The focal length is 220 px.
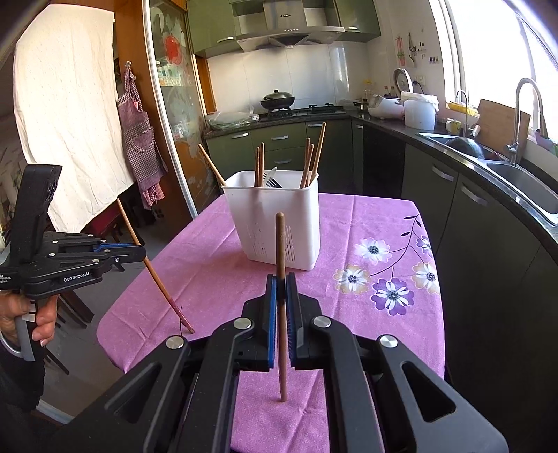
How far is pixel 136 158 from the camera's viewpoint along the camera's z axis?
1.12 m

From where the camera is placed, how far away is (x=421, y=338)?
0.22 metres

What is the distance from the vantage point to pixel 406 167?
905mm

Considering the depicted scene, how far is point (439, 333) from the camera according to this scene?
0.691 feet

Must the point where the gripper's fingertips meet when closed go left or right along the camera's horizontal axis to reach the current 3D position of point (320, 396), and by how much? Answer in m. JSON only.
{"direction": "right", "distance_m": 0.049}

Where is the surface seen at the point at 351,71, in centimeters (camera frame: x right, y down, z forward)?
(79.3, -169.6, 173.8)

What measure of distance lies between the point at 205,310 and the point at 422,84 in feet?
6.30

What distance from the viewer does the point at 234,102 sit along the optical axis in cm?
195.4

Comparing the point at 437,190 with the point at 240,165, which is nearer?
the point at 437,190

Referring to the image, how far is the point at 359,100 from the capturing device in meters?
1.78

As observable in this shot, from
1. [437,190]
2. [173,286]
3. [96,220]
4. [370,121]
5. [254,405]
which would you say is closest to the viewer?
[254,405]

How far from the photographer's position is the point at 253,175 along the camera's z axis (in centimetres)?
35.4

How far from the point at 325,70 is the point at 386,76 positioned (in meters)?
0.66

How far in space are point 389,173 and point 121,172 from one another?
5.468 ft

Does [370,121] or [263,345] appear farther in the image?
[370,121]

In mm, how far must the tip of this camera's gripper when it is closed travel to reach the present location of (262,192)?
187

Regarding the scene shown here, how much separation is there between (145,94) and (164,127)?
0.933 feet

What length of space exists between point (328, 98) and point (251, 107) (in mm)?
815

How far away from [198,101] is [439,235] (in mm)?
2053

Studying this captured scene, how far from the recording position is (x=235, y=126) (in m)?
1.71

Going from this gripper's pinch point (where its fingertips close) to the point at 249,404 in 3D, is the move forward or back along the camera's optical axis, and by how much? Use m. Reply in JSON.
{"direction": "forward", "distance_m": 0.063}

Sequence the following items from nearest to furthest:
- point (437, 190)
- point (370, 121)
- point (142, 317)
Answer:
1. point (142, 317)
2. point (437, 190)
3. point (370, 121)

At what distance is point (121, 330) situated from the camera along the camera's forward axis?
0.947 feet

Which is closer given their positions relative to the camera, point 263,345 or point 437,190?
point 263,345

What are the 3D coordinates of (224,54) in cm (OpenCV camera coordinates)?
(-54.9, -183.5, 164.0)

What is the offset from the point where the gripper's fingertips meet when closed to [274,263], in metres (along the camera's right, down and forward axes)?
(-0.006, 0.025, 0.257)

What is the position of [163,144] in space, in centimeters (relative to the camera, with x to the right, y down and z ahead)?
(-74.3, -55.4, 117.9)
